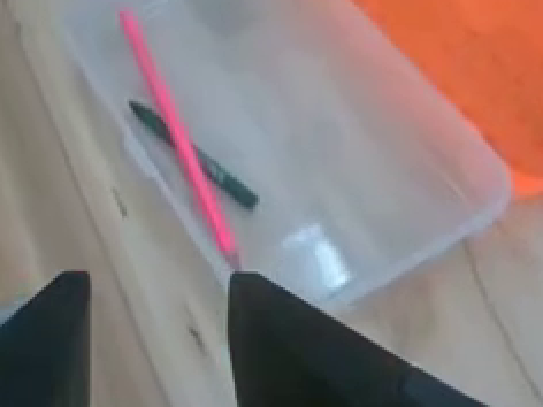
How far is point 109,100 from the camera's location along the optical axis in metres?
0.399

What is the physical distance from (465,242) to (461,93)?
0.081m

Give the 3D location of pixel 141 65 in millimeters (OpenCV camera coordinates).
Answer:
(-71, -76, 405)

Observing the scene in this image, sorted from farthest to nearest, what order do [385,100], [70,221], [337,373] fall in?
[385,100]
[70,221]
[337,373]

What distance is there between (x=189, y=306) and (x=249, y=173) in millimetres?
75

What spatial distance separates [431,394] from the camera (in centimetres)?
7.5

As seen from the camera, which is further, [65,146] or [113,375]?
[65,146]

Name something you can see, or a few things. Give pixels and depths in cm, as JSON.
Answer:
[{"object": "pink pencil", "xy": [176, 132], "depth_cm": 38.6}]

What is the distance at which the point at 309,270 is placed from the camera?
1.208 ft

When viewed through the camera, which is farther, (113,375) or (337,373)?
(113,375)

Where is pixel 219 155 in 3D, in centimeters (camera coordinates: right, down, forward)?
(-2.8, -2.5, 38.9)

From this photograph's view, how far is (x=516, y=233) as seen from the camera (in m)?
0.389

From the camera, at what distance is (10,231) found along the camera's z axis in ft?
1.195

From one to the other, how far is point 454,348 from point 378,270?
4.6cm

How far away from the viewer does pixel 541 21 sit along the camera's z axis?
1.428ft

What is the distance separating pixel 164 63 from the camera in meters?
0.410

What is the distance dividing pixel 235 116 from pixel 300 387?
324mm

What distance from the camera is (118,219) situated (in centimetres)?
37.2
